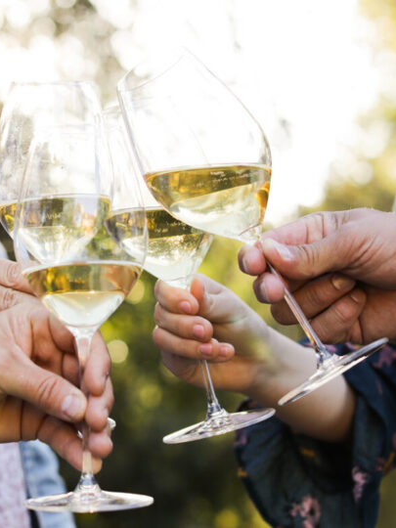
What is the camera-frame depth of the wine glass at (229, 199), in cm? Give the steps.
Edge pixels: (146, 60), (336, 378)
Real span parallel to the image plane ≈ 20.5 cm
Span in the image = √((336 - 146)² + (378 - 60)²) = 370 px
Focal length ≈ 1250 px
Depth = focal length · real span / span in the image = 1250 · 20.5 / 370 = 69.3 cm
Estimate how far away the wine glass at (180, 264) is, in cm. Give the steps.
Edge pixels: (114, 103), (199, 441)
Real span parallel to the image plane ≈ 20.1 cm
Span in the image = √((199 - 114)² + (441 - 103)²) = 349 px
Depth = focal length · real span / span in the image = 1250 · 20.1 / 349 = 72.0 cm
